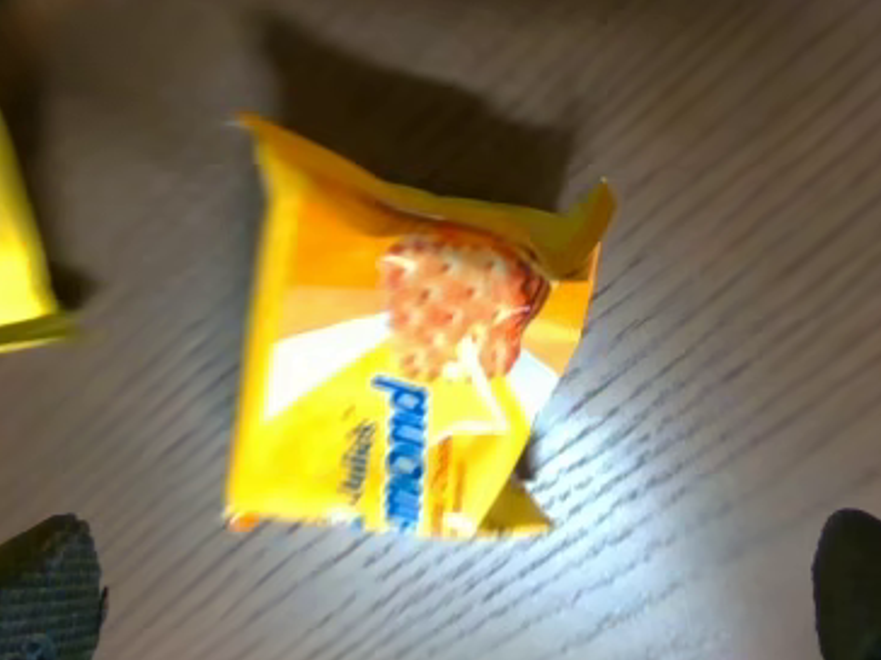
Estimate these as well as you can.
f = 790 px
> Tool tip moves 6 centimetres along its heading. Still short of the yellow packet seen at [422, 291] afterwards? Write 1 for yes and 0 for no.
0
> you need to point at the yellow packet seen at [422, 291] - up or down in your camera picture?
Up
